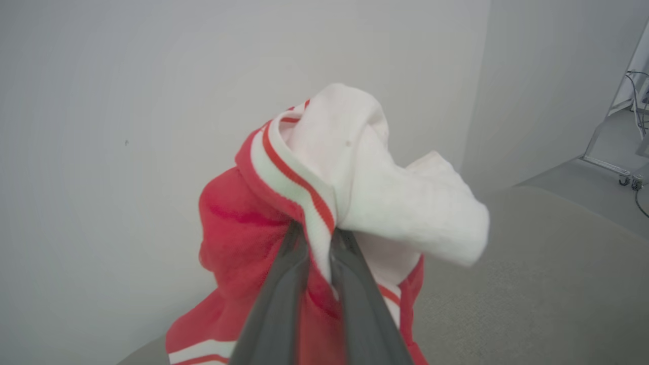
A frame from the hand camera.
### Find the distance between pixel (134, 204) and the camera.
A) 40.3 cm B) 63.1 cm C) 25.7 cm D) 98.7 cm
A

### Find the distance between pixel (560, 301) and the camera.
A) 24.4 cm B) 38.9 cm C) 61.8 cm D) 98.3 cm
B

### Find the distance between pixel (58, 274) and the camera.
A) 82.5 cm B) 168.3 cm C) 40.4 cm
C

